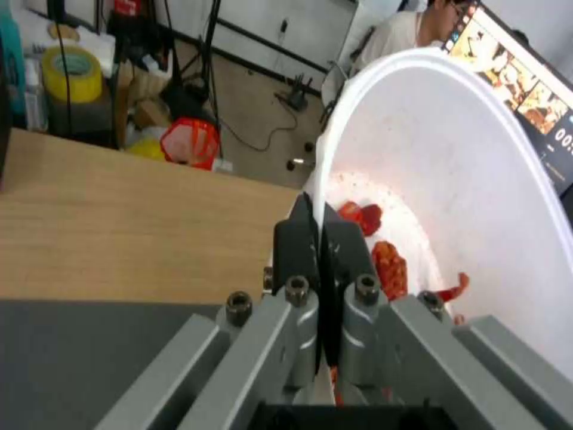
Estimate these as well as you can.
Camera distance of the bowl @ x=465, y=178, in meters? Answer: The camera is 0.224 m from the bowl @ x=465, y=178.
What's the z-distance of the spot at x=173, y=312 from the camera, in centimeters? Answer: The camera is 44.7 cm from the spot at x=173, y=312.
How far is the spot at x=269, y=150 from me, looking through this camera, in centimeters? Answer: It's roughly 232.9 cm from the lens.
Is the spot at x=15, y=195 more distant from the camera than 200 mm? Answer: Yes
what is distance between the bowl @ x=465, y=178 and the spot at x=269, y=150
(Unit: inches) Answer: Looks like 84.8 in.
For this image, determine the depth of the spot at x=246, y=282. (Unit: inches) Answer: The camera is 21.2 in from the spot at x=246, y=282.
